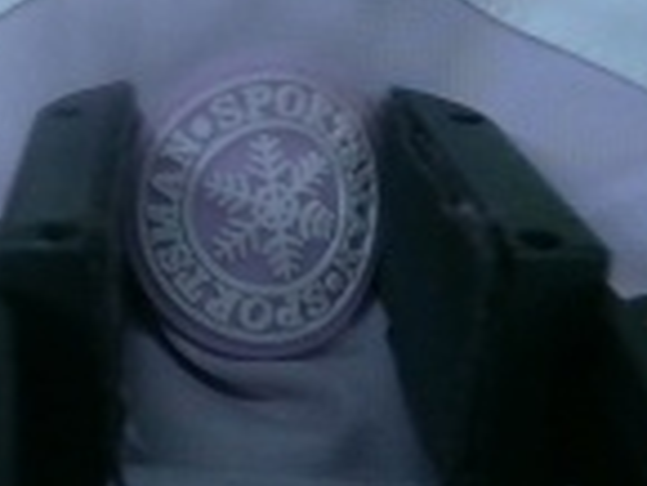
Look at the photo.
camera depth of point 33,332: 71 mm.
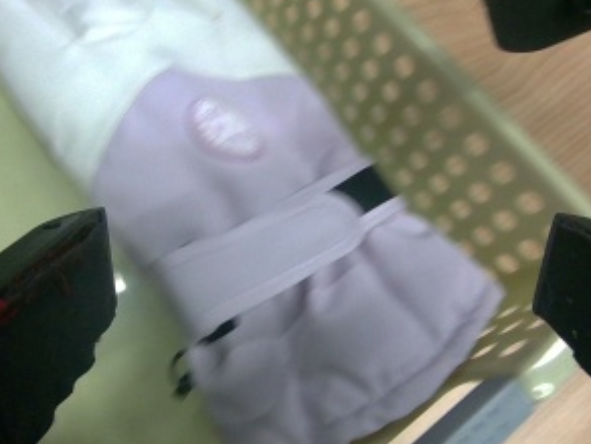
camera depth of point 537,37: 116 mm.
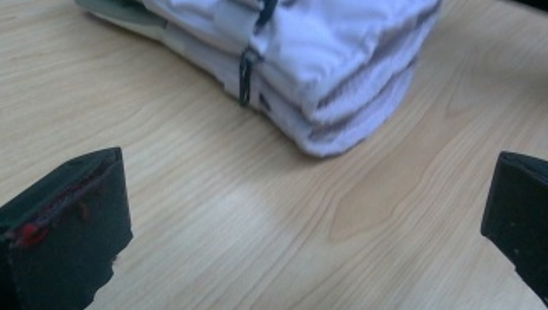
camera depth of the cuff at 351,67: 159 mm.
